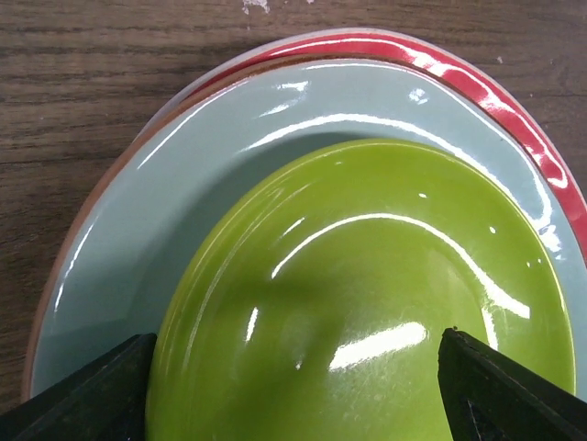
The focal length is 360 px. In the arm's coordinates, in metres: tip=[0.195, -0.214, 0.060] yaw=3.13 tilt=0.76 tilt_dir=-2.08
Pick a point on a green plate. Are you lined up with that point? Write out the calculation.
Green plate: at (313, 307)
Going straight down, the gripper lands at: (274, 346)
Gap right in the picture ≈ 0.014 m
Gap up in the picture ≈ 0.012 m
Picture right, in the arm's axes = (cos(yaw), sin(yaw)) = (cos(3.13), sin(3.13)) = (-1.000, 0.012)
Picture up, in the arm's axes = (-sin(yaw), cos(yaw)) = (-0.012, -1.000)
Move = gap right · picture right + gap up · picture up = 0.014 · (-1.000, 0.012) + 0.012 · (-0.012, -1.000) = (-0.014, -0.012) m
Target = tip + move = (0.195, -0.214) + (-0.014, -0.012) = (0.181, -0.226) m
Length of the move = √((-0.014)² + (-0.012)²) = 0.018 m
Lined up (within 0.02 m)? 0.018 < 0.02, so yes
